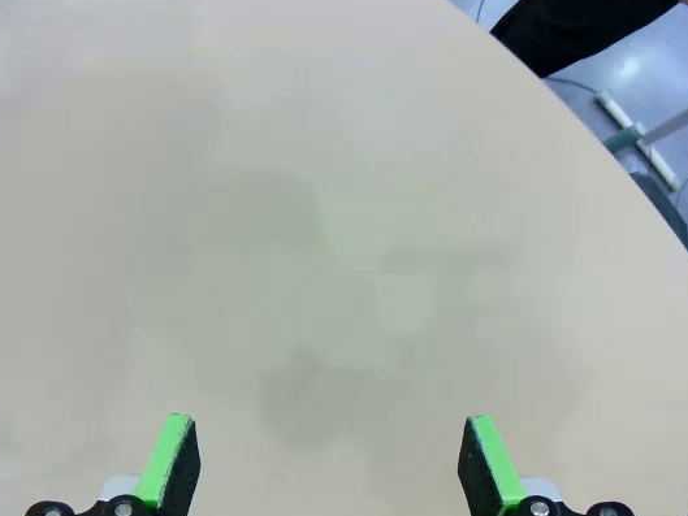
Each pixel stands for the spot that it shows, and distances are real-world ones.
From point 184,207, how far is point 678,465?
1.492 ft

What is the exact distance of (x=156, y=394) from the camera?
0.798 feet

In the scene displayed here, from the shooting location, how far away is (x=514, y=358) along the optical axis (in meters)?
0.298

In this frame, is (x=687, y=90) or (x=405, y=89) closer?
(x=405, y=89)

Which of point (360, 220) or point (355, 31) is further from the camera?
point (355, 31)

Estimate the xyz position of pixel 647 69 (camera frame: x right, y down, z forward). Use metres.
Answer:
(1.393, -0.887, 1.740)

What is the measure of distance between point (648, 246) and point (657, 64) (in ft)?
6.913

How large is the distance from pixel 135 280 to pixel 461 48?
292 millimetres

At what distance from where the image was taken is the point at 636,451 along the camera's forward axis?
0.310 metres

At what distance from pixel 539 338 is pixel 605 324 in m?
0.068

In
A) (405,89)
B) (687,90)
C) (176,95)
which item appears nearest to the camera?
(176,95)

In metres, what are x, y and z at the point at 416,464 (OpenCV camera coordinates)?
(0.045, 0.126, 0.268)

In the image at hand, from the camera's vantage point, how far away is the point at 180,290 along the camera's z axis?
258mm

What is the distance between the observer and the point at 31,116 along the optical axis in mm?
256

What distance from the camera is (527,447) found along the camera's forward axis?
287mm

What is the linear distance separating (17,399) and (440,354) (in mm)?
261

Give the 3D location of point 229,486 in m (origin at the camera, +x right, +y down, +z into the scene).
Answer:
(-0.065, 0.130, 0.241)

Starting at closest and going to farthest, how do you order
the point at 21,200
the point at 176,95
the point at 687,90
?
the point at 21,200
the point at 176,95
the point at 687,90

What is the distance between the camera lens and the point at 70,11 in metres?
0.277

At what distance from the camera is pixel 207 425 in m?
0.246

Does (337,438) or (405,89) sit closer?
(337,438)

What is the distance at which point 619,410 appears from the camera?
312 millimetres

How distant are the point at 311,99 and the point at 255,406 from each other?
0.646 feet
